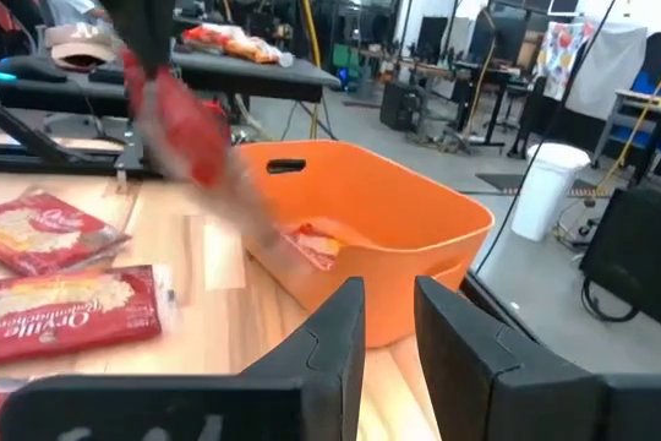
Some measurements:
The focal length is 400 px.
<question>How far must you still advance to be level with the orange basket at (411, 228)? Roughly is fine.</question>
<answer>Something like 36cm.</answer>
<question>In the wrist view, how should the gripper be shifted to sit in line with the popcorn bag at (55, 314)? Roughly is fine.</question>
<answer>Roughly 27cm to the left and 14cm down.</answer>
<question>In this wrist-cam shot, is the orange basket at (411, 228) on the left or the right side of the fingers?</question>
<answer>My answer: right.</answer>
<question>Estimate how much forward motion is left before the fingertips draw level with the popcorn bag at (55, 314). Roughly is fine.</question>
<answer>Looks like 19cm.</answer>
